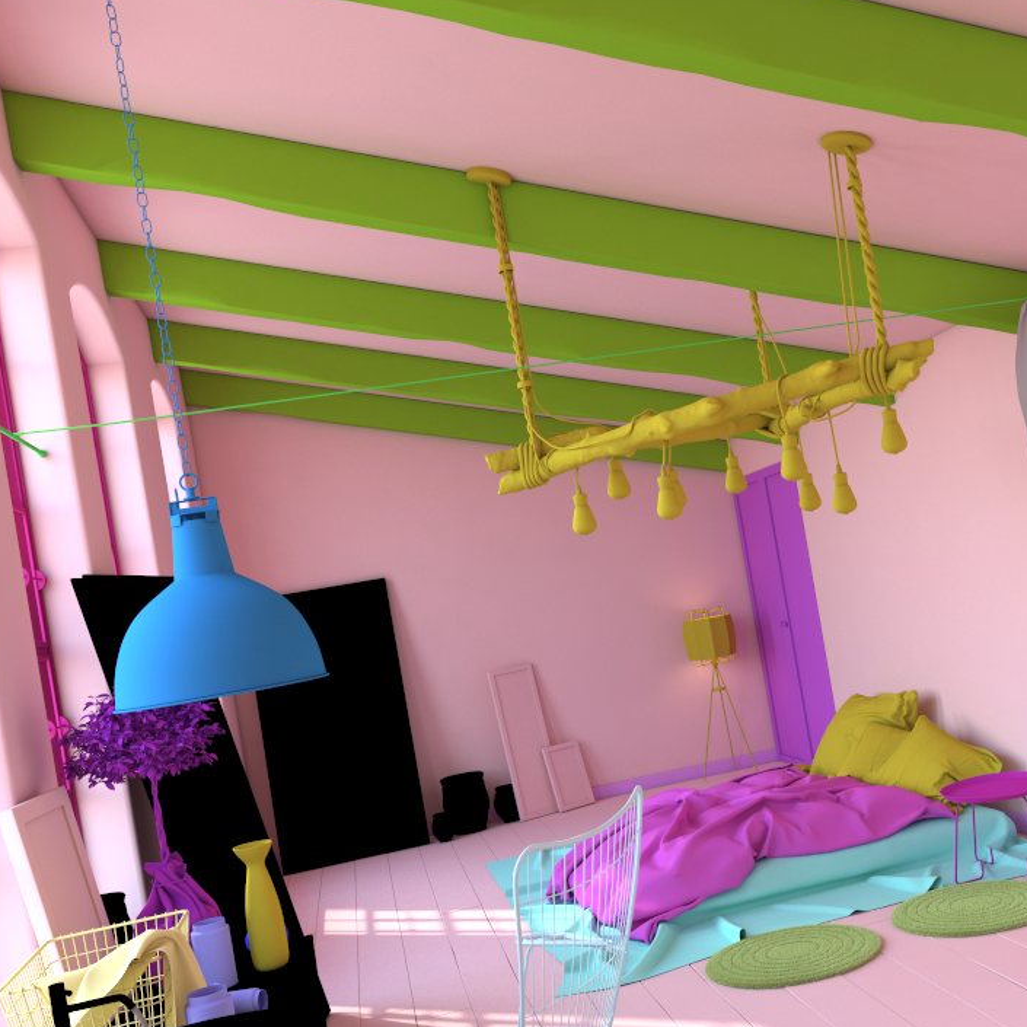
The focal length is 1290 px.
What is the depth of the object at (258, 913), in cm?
399.7
